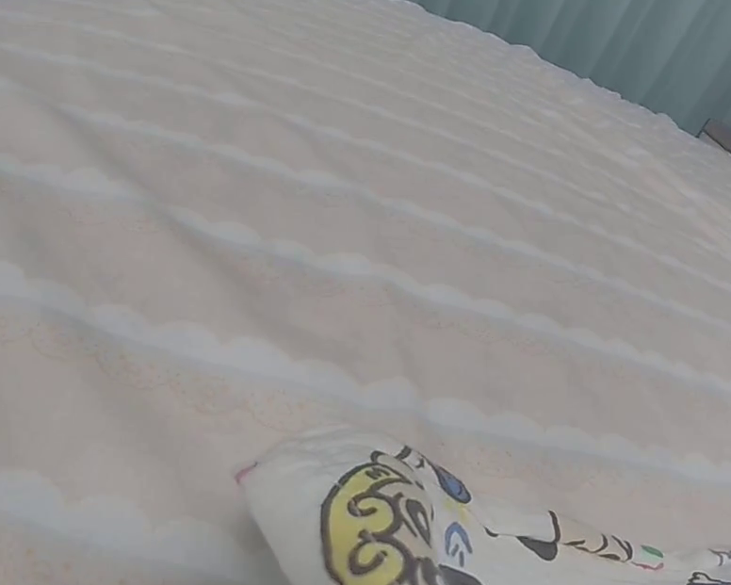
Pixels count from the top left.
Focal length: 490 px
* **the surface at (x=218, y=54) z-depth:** 432 millimetres.
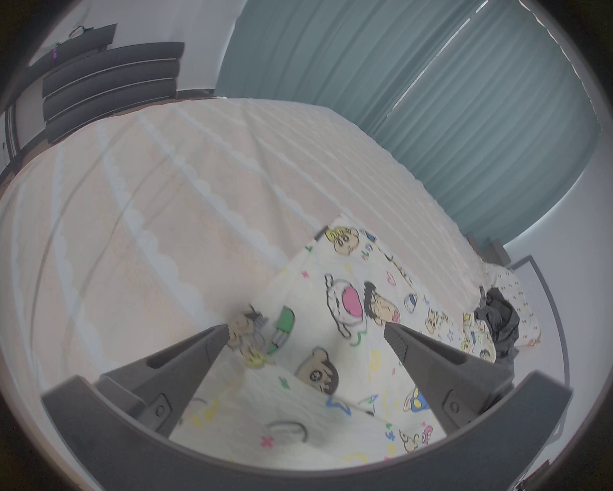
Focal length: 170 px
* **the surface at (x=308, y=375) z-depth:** 100 millimetres.
